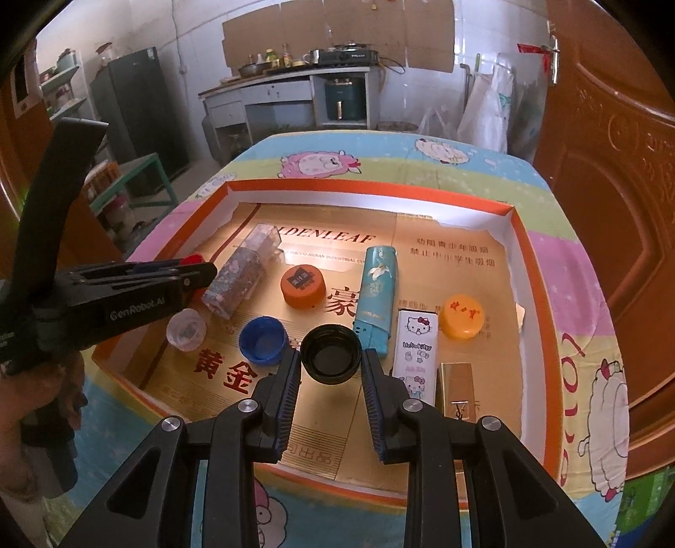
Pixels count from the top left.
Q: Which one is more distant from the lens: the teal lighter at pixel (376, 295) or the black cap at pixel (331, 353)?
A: The teal lighter.
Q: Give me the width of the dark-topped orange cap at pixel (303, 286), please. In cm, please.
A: Approx. 2.8 centimetres.
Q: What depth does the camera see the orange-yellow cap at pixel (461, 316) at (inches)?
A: Approx. 5.7 inches.
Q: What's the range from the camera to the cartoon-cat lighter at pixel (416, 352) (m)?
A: Approx. 0.135 metres.
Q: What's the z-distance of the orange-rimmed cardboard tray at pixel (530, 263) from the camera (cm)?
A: Approx. 15.2 centimetres.
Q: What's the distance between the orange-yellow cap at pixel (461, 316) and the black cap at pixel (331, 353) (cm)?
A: Approx. 8.2 centimetres.
